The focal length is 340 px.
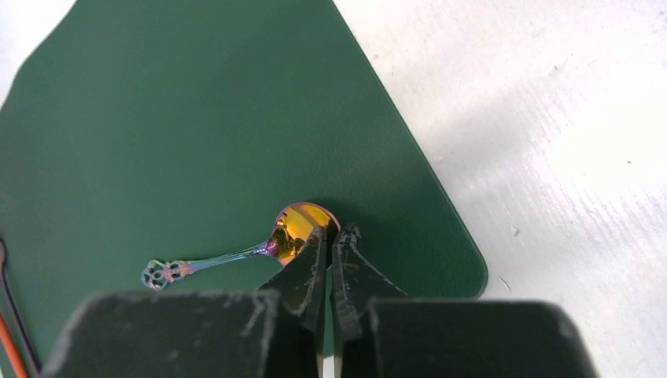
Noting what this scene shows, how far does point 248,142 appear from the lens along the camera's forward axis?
185 millimetres

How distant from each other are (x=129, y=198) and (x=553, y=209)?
0.249 metres

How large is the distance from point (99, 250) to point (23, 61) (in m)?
0.190

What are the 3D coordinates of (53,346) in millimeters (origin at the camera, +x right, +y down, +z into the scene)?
(-240, 133, 289)

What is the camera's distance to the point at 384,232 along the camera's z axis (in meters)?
0.154

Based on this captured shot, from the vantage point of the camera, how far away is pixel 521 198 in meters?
0.130

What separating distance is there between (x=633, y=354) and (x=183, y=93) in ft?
0.801

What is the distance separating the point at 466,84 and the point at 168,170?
0.179 meters

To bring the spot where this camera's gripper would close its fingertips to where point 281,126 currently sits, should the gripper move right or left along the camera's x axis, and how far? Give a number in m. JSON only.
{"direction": "left", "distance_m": 0.026}

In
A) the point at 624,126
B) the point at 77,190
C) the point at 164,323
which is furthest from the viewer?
the point at 77,190

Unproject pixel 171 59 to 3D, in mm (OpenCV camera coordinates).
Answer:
(-101, -82, 210)

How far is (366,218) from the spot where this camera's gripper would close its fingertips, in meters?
0.019

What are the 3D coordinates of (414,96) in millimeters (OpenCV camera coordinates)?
(35, -41, 146)

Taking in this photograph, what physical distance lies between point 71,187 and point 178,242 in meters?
0.130

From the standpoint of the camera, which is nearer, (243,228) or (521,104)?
(521,104)

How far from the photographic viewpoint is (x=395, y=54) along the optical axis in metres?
0.149

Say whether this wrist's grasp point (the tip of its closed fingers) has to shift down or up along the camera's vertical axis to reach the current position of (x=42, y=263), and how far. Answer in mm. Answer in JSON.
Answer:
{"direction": "down", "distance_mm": 44}

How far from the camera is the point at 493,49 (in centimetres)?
13.2

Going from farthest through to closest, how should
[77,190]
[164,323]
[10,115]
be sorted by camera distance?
[10,115]
[77,190]
[164,323]

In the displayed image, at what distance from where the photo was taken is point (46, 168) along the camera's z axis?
28.5cm

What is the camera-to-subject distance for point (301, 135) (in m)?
0.170

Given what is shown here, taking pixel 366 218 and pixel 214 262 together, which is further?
pixel 214 262

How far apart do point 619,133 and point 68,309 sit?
14.67 inches

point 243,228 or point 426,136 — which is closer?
point 426,136

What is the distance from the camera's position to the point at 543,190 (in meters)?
0.126

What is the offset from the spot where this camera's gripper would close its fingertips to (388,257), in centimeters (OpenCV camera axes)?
(2.6, 1.2, 0.4)

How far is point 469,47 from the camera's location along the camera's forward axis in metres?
0.136
